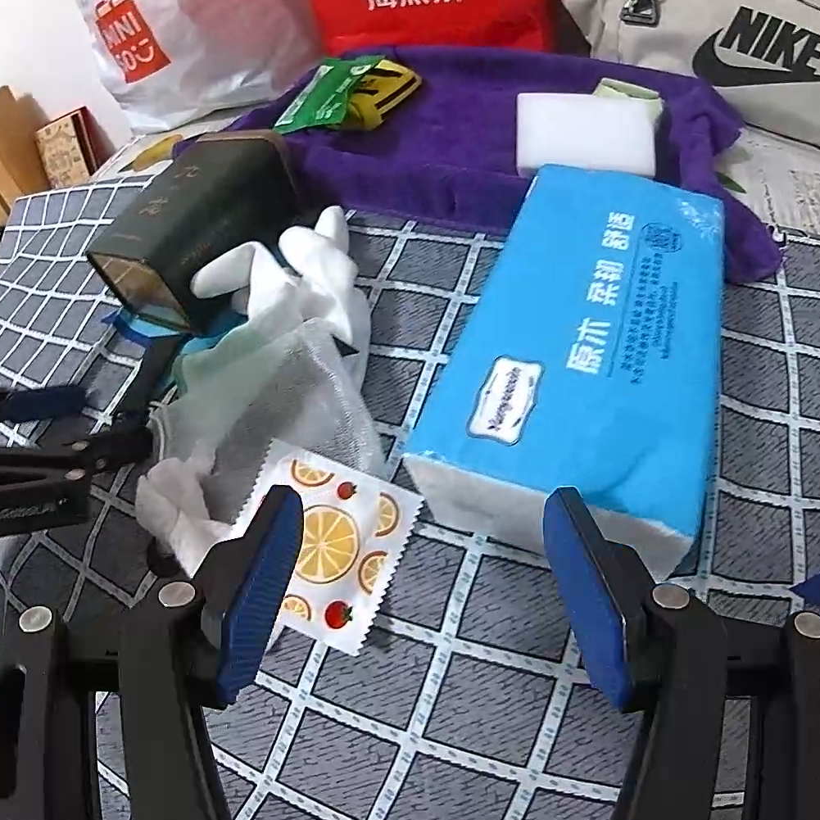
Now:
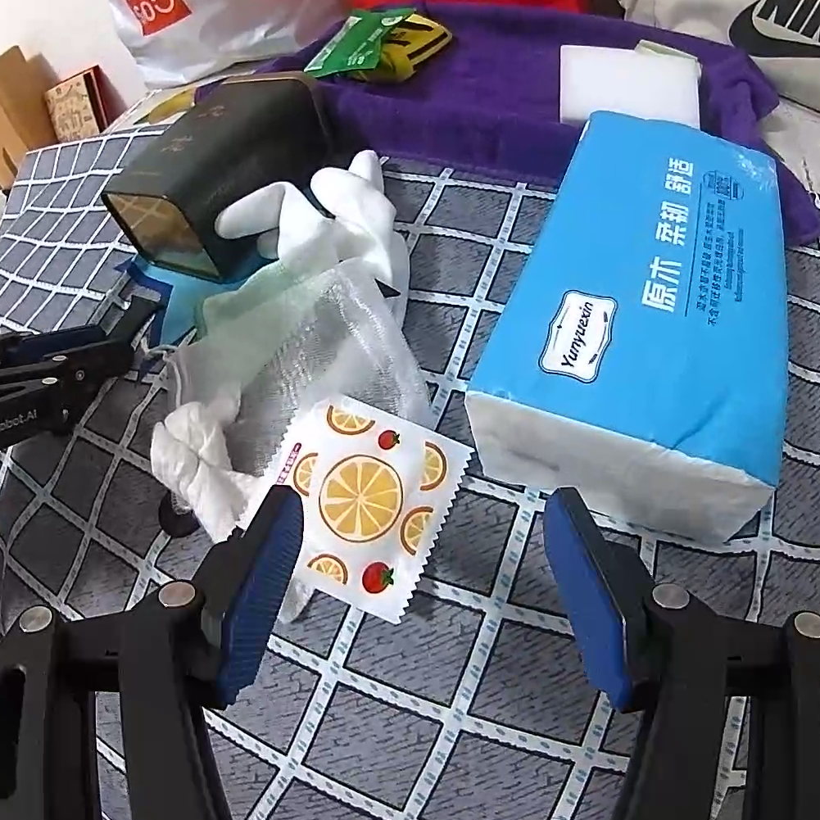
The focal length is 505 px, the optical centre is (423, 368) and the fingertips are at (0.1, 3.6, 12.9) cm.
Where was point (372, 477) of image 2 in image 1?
[331, 525]
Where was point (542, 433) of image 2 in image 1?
[476, 489]
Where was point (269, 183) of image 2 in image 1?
[240, 242]
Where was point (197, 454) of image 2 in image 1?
[177, 505]
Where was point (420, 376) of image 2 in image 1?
[376, 430]
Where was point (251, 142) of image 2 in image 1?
[223, 203]
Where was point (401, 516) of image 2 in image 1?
[358, 560]
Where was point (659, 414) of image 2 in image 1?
[579, 472]
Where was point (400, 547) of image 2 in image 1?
[358, 587]
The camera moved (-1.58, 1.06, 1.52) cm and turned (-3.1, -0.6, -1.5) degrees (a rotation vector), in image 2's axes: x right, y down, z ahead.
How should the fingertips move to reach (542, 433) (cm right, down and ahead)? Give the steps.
In image 1: (476, 489)
Lens distortion: small
Without the rotation = (476, 489) rotated by (3.1, 0.6, 1.5) degrees = (478, 462)
Parallax in x = 478 - 542 = -64 px
Pixels from centre = 478 - 423 = 55 px
Depth = (focal length * move right - pixels from centre * move ahead) / parallax = (505 * (-1.58) - 55 * 1.52) / (-64) = (-797.9 - 83.6) / (-64) = -881.5 / (-64) = 13.8 cm
Right of the camera = (x - centre x) * depth / focal length = (542 - 423) * 13.8 / 505 = 3.3 cm
Down from the camera = (y - centre y) * depth / focal length = (433 - 368) * 13.8 / 505 = 1.8 cm
From the fingertips = (right, down, depth) - fingertips = (3.3, 1.8, 13.8) - (0.1, 3.6, 12.9) = (3.2, -1.8, 0.9) cm
Between the fingers? maybe
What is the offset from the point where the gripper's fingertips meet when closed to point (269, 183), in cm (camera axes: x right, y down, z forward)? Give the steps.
In image 1: (240, 242)
Lens distortion: too large to triangulate
Depth by eye: about 25.0 cm
Right of the camera: about -8.3 cm
Down from the camera: about -10.0 cm
From the fingertips = (right, down, depth) - fingertips = (-8.3, -10.0, 25.0) - (0.1, 3.6, 12.9) = (-8.4, -13.6, 12.1) cm
Between the fingers? no
